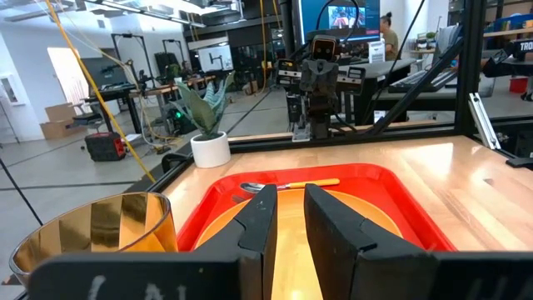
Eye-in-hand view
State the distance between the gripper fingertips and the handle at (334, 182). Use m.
About 0.432 m.
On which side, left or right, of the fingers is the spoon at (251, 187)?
I'm going with left.
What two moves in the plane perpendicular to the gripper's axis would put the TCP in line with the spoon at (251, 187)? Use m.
The alignment correction needed for the spoon at (251, 187) in the end effector's frame is 0.047 m left and 0.190 m down.
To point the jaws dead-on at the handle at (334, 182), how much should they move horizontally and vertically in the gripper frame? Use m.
Move the gripper 0.115 m right and 0.177 m down.
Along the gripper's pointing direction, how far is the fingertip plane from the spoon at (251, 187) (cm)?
37.8 cm from the fingertips.
